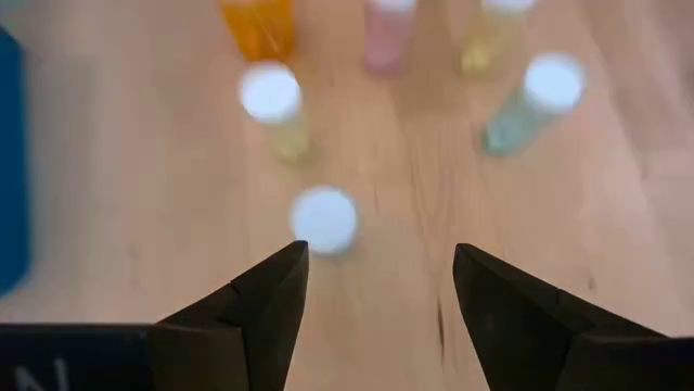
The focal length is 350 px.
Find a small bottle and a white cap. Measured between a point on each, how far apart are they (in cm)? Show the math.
Small bottle: at (271, 90), depth ≈ 15.1 cm
White cap: at (323, 212), depth ≈ 13.7 cm
Gap in the image plane ≈ 5.7 cm
Depth gap = 15.1 - 13.7 = 1.4 cm
Total distance = sqrt(gap in the image plane^2 + depth gap^2) = sqrt(5.7^2 + 1.4^2) = 5.9 cm
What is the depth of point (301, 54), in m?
0.23
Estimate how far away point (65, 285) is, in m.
0.19
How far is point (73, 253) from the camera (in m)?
0.20
